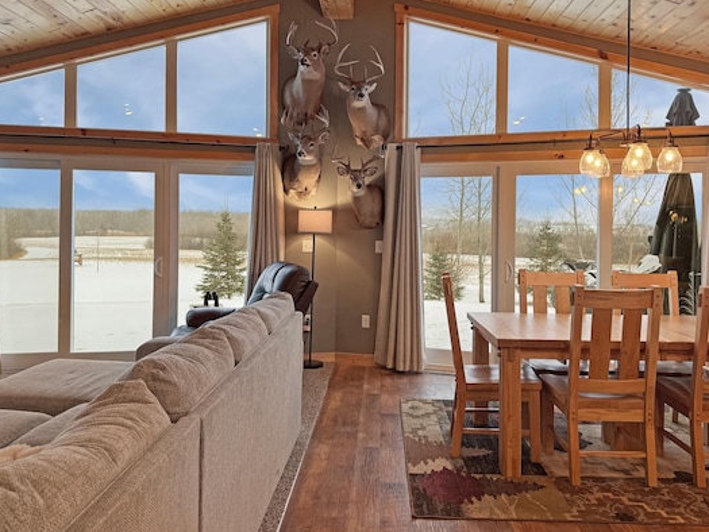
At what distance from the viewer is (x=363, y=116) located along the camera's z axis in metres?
4.68

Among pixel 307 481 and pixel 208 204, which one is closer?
pixel 307 481

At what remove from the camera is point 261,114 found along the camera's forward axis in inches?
202

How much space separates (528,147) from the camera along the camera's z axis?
15.6 ft

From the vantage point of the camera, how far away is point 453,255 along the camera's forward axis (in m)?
5.07

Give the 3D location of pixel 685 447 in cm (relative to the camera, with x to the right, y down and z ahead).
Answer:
(173, 95, 278)

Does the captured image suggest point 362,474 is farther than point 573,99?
No

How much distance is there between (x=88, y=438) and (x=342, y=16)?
15.8 feet

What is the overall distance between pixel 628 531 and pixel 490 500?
0.59 m

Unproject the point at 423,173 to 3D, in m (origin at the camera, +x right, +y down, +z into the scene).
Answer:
(0.67, -0.90, 5.03)

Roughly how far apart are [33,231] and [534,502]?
479cm

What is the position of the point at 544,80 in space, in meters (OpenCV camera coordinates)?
(1.77, -1.73, 4.80)

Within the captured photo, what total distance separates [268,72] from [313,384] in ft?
9.99

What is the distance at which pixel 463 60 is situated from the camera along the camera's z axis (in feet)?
16.3

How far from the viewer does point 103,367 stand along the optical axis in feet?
9.88

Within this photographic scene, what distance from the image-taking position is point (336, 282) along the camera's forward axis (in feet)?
17.1

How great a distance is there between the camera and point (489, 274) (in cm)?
496

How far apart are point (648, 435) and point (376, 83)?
12.1 feet

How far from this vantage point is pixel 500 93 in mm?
4879

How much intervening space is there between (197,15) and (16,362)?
12.3 ft

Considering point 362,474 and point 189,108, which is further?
point 189,108
